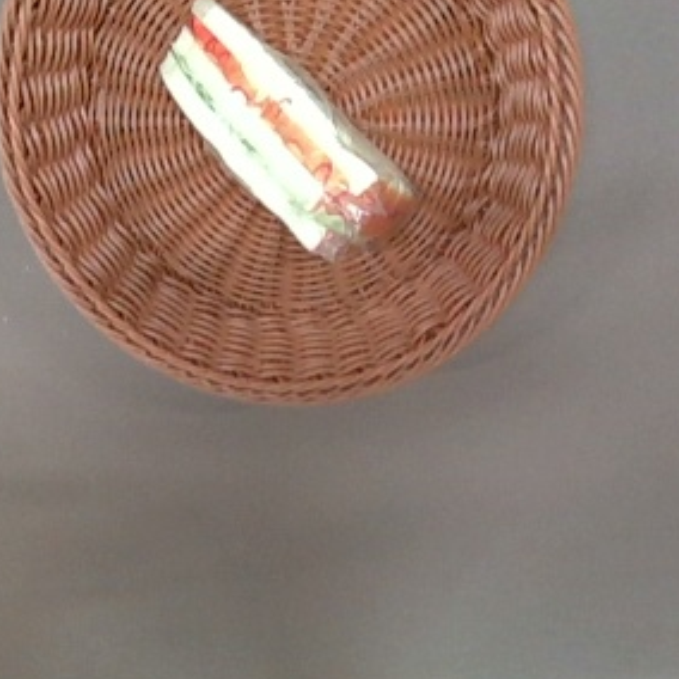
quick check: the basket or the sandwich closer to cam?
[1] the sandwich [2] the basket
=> [1]
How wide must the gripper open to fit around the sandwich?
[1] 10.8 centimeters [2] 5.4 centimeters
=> [2]
